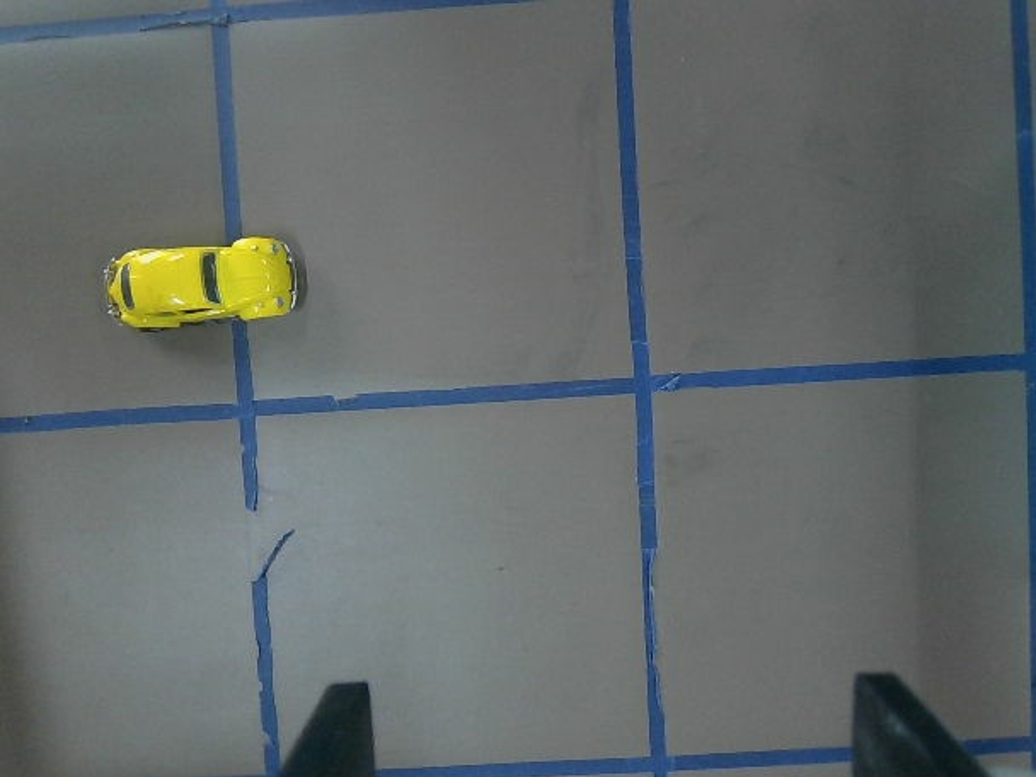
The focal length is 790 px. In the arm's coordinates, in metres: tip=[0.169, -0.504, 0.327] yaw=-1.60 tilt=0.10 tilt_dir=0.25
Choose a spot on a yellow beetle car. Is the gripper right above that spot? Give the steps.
Yellow beetle car: at (172, 288)
Where the gripper would land: (586, 504)
Offset right in the picture: about -0.235 m
Offset up in the picture: about 0.131 m
Picture right, in the arm's axes = (cos(yaw), sin(yaw)) = (cos(-1.60), sin(-1.60)) = (-0.029, -1.000)
Picture up, in the arm's axes = (-sin(yaw), cos(yaw)) = (1.000, -0.029)
Move = offset right * picture right + offset up * picture up = -0.235 * (-0.029, -1.000) + 0.131 * (1.000, -0.029) = (0.138, 0.231) m
New position = tip + move = (0.169, -0.504) + (0.138, 0.231) = (0.307, -0.273) m
Length of the move = sqrt(0.138^2 + 0.231^2) = 0.269 m
Lined up (within 0.02 m)? 0.269 >= 0.02, so no
